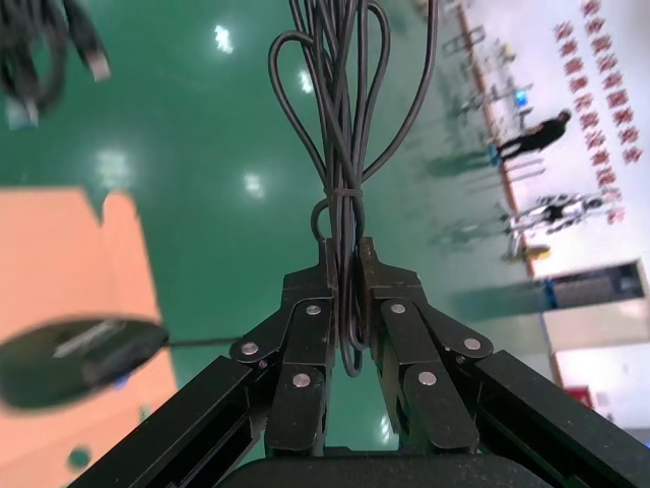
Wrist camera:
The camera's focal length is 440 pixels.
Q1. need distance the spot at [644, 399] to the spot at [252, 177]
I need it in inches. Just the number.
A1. 209.8

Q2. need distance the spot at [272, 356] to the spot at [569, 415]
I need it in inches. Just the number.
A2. 2.4

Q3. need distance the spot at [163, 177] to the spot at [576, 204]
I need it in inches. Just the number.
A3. 191.5

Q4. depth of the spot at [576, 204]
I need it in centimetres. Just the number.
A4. 465.0

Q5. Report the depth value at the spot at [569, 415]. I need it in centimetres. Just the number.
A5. 8.0

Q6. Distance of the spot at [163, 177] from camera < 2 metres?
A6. yes

